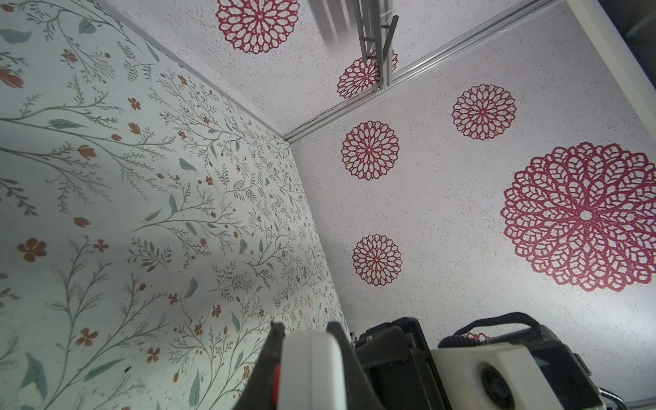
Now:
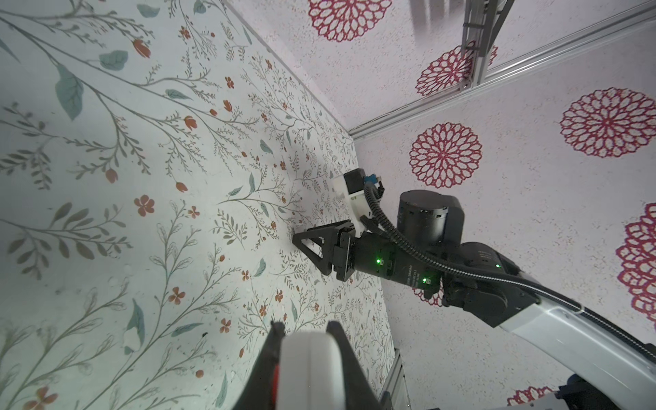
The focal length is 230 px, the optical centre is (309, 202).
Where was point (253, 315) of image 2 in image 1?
[186, 337]
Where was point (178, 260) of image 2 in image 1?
[85, 300]
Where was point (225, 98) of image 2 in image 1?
[130, 120]
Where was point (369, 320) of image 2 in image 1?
[321, 312]
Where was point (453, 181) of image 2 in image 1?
[380, 172]
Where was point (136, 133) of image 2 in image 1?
[12, 173]
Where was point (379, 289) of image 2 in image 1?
[329, 281]
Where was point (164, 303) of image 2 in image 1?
[70, 349]
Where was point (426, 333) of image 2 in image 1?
[376, 312]
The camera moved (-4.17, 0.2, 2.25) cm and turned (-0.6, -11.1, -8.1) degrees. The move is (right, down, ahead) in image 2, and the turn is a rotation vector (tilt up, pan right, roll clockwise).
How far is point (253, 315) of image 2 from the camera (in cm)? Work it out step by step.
Same point in image 1: (186, 337)
Lens distortion: small, but non-square pixels can throw off triangulation
Estimated depth ~ 27.4 cm
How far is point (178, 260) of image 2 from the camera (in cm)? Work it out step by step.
Same point in image 1: (85, 300)
Lens distortion: small
With the camera's turn undone = (85, 300) rotated by (0.6, 11.1, 8.1) degrees = (150, 258)
Disparity in x = 150 - 178 = -28 px
Pixels from centre = 150 - 309 = -159 px
Depth = (focal length * move right - pixels from centre * move ahead) / disparity = (230 * (-4.17) - (-159) * 2.25) / (-28) = (-959.1 - (-357.75)) / (-28) = -601.35 / (-28) = 21.5 cm
